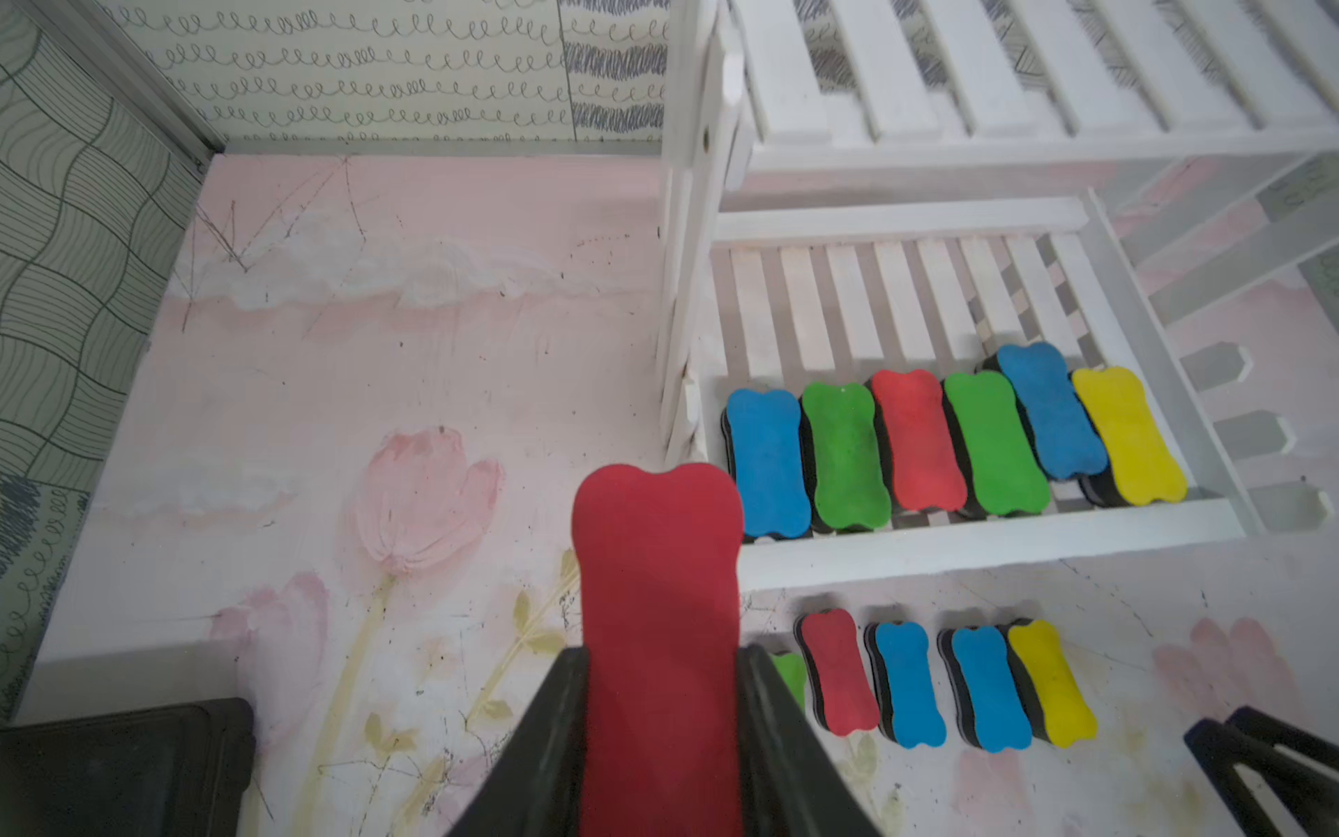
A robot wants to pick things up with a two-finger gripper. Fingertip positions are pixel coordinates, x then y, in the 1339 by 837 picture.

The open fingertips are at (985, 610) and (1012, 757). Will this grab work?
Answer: Yes

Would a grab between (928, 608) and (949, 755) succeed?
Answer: No

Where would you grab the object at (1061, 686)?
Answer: [[990, 614], [1029, 755]]

